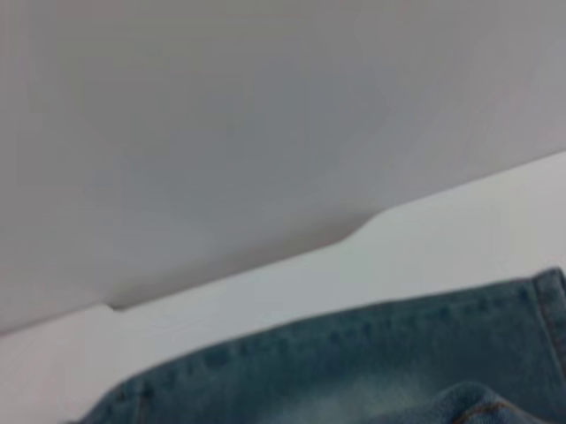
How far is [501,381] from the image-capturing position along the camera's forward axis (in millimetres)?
340

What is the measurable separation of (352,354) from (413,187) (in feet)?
0.528

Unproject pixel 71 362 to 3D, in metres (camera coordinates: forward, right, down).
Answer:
(0.645, -0.260, 0.179)

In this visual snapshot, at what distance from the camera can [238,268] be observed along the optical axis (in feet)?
1.960

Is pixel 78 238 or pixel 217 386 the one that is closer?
pixel 217 386

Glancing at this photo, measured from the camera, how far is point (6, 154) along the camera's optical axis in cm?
48.9

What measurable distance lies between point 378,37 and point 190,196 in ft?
0.780

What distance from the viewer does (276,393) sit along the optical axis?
0.433 metres

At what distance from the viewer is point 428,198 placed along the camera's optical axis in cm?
48.5

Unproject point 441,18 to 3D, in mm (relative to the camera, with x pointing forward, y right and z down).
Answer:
(361, 102, -130)

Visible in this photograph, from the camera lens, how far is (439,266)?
425 mm

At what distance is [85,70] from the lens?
16.36 inches

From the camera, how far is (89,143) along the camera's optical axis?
0.473m

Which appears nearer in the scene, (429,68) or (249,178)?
(429,68)

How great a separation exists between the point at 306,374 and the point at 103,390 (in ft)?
0.854

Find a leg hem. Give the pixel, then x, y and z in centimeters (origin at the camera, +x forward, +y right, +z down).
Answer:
[552, 310], at (35.2, 17.1, 6.3)

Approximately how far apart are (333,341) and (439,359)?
88 millimetres

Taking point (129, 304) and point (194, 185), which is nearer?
point (194, 185)
